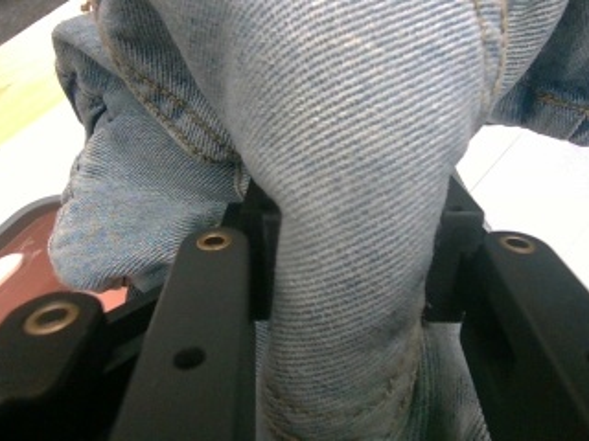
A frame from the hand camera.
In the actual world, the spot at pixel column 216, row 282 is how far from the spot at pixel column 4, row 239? Roughly 12.6 inches.
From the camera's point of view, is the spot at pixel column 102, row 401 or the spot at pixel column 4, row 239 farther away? The spot at pixel column 4, row 239.
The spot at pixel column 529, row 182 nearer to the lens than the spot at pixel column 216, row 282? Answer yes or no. No.
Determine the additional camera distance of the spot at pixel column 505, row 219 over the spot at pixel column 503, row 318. Roughly 10.2 inches.
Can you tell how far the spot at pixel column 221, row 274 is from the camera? Roughly 2.8 inches.
